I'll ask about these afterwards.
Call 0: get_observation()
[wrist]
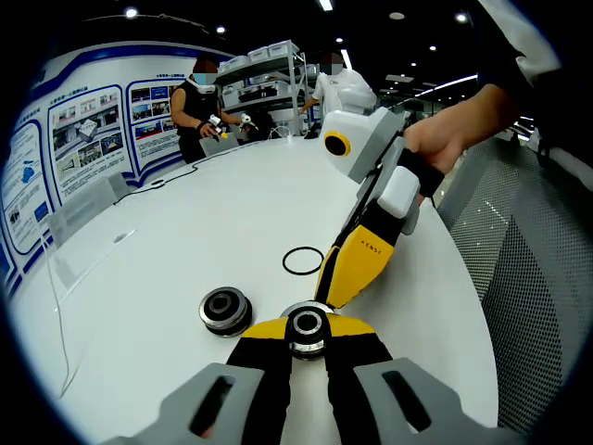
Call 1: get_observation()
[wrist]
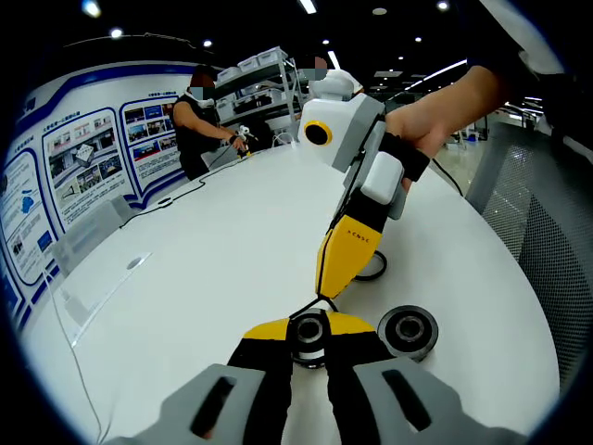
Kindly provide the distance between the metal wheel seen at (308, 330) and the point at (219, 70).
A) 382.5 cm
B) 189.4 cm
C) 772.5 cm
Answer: A
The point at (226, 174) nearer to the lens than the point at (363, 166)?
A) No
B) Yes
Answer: A
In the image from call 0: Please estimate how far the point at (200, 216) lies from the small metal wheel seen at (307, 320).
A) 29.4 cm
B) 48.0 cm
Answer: A
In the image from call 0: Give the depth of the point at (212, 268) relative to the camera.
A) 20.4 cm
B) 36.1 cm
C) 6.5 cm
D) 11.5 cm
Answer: A
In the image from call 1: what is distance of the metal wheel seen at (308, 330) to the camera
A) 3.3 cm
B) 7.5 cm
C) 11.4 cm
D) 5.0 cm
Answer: C
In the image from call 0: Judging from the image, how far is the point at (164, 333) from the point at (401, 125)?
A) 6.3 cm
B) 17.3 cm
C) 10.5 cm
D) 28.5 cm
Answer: D
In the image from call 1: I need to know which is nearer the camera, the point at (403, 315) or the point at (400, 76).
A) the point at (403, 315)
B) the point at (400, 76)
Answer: A
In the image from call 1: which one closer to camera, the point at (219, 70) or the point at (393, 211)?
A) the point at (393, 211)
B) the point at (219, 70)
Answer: A
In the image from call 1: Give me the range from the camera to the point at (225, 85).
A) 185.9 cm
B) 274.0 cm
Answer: A
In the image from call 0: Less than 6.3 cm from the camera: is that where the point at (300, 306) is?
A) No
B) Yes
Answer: A
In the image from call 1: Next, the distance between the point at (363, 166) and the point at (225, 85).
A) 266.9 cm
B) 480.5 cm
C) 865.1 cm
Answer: A
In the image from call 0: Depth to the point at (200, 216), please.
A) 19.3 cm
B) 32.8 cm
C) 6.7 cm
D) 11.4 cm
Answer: B
